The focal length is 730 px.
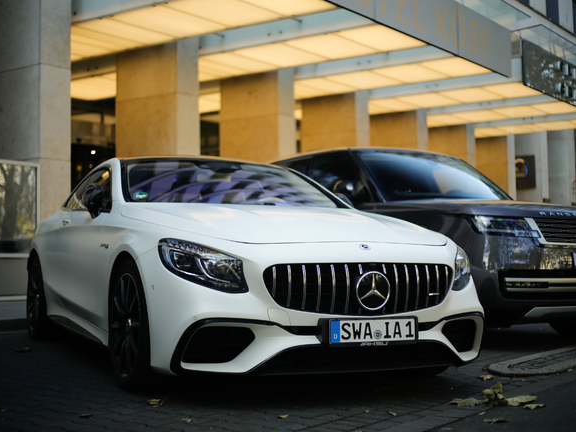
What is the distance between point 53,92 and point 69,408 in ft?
33.1

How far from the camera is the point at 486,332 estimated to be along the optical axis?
24.4 feet

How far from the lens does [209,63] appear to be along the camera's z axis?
64.0ft

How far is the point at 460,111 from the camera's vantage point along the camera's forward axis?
27.8 metres

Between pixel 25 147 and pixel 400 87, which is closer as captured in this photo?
pixel 25 147

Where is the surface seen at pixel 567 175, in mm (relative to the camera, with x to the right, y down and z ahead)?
(17089, -2476, 44844)

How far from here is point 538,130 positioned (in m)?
31.7

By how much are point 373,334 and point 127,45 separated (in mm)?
15165

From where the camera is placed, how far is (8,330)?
770cm

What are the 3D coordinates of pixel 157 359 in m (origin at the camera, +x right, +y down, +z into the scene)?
(-0.69, 0.76, 3.87)

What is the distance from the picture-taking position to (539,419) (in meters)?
3.67

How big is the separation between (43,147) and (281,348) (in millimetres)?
10273

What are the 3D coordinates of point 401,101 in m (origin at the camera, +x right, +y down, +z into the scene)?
(3.98, -4.02, 25.75)

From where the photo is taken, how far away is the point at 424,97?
24703 mm

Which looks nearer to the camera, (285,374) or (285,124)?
(285,374)

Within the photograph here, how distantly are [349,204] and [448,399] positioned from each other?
6.10ft

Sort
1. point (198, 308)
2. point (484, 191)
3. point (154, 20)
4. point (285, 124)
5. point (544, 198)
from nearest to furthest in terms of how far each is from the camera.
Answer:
1. point (198, 308)
2. point (484, 191)
3. point (154, 20)
4. point (285, 124)
5. point (544, 198)

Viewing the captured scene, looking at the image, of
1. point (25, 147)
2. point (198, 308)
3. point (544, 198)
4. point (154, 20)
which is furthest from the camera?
point (544, 198)

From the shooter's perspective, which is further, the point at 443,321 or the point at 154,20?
the point at 154,20

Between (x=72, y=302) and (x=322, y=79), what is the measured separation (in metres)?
17.2

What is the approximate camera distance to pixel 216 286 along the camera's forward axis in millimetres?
3742

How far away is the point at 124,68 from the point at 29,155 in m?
5.97

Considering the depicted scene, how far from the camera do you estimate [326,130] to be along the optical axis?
24.6 m
